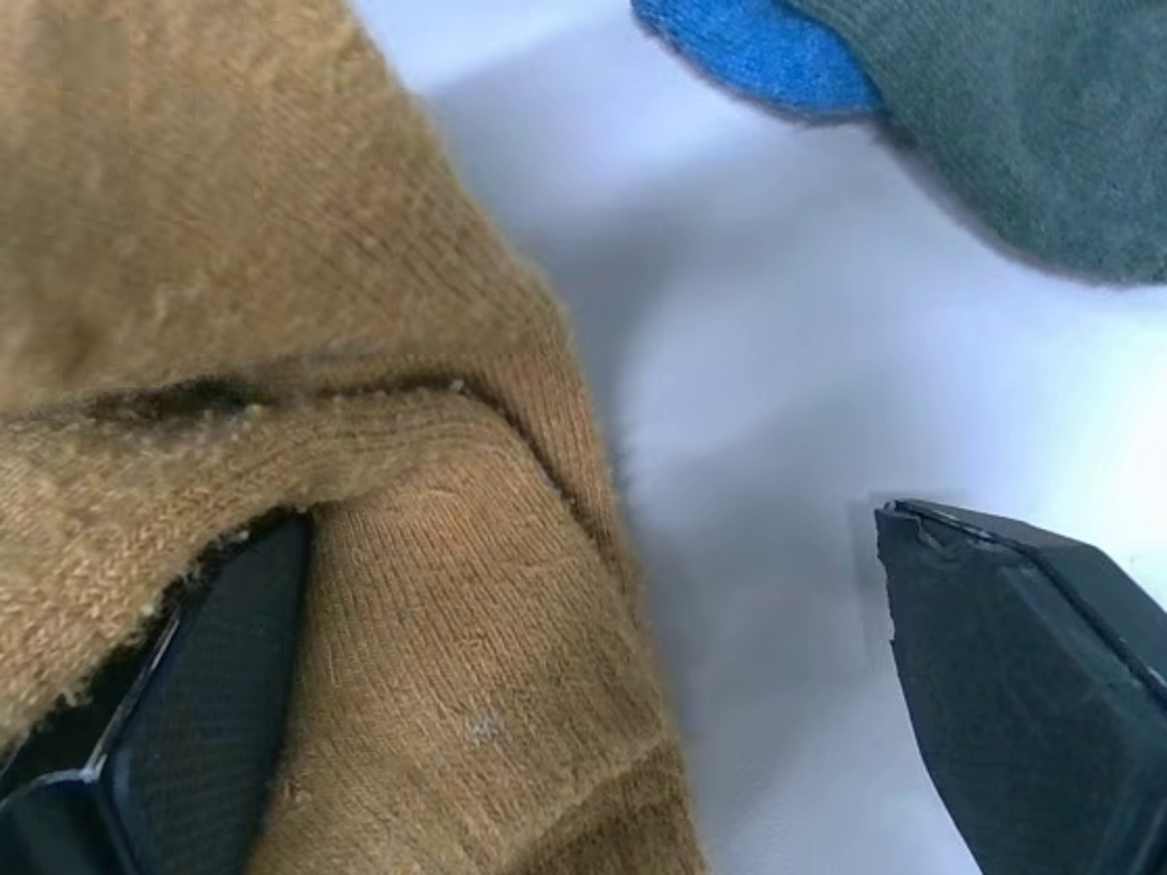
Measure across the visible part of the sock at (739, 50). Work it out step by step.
Real span ≈ 1.4 cm
Edges: (717, 80), (780, 0)
Apparent span = √((780 − 717)² + (80 − 0)²) = 102 px
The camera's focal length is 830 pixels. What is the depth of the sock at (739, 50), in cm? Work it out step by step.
Distance = focal length × real span ÷ apparent span = 830 × 1.4 ÷ 102 = 11.4 cm
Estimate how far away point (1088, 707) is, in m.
0.061
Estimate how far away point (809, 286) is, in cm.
11.7
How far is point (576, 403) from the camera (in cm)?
9.4
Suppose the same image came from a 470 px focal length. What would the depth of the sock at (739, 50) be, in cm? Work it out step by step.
Distance = focal length × real span ÷ apparent span = 470 × 1.4 ÷ 102 = 6.5 cm
